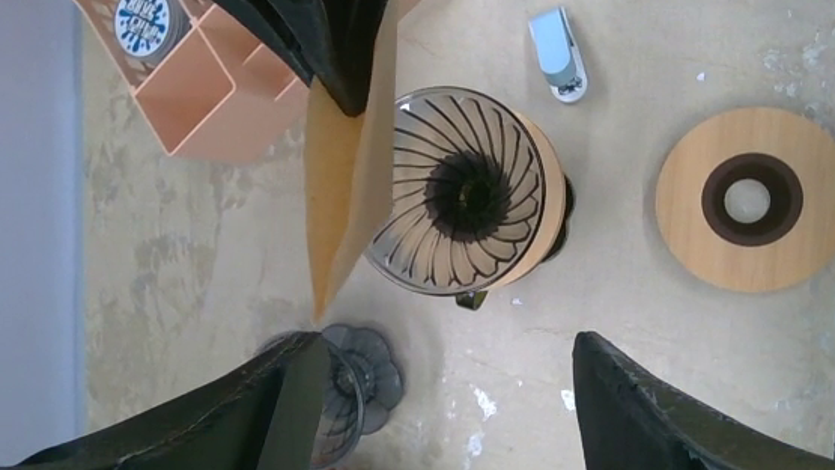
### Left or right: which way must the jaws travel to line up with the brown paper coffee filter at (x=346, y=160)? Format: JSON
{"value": "left"}

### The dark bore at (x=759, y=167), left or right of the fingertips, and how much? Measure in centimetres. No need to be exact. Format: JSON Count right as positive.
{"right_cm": 19}

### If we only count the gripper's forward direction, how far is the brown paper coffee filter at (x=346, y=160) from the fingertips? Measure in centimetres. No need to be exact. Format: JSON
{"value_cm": 9}

